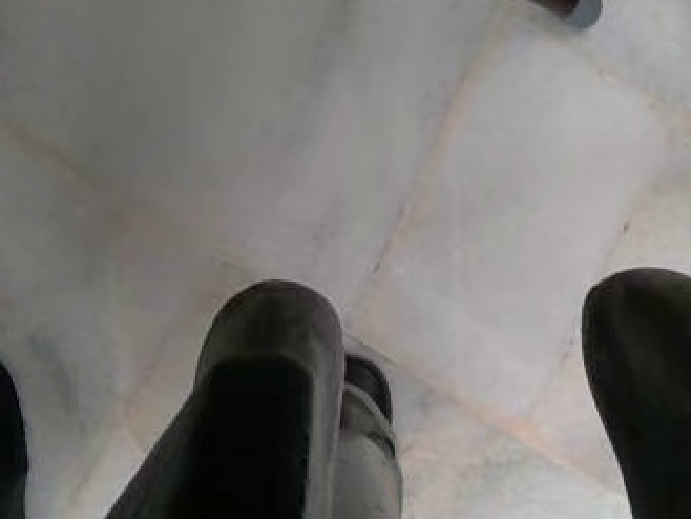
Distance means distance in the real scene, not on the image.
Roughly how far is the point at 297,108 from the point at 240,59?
5.8cm

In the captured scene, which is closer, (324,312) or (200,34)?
(324,312)

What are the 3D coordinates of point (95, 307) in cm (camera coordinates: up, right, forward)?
(-3.7, -18.7, 63.7)

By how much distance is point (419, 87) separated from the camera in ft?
2.06

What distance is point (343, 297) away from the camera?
24.78 inches

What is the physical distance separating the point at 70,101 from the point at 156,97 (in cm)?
6.5

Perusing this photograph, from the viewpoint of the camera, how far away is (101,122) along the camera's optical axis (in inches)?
25.24

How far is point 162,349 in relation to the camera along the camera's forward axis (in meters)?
0.63

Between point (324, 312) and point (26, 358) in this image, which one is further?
point (26, 358)

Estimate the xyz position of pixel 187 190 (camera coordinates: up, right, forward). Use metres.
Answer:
(0.051, -0.117, 0.636)

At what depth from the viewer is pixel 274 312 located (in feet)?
0.31

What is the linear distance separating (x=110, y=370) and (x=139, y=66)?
0.23 meters

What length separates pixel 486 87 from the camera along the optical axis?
62.6 centimetres

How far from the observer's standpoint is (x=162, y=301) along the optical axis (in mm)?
635

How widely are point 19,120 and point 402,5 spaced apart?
0.30 metres

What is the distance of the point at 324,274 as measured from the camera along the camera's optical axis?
2.068 ft

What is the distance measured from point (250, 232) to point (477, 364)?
193 millimetres

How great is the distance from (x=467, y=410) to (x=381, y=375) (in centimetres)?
6.8

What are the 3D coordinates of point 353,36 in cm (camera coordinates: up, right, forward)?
(16.6, 0.6, 64.0)

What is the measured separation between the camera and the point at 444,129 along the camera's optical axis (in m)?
0.63

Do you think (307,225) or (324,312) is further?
(307,225)
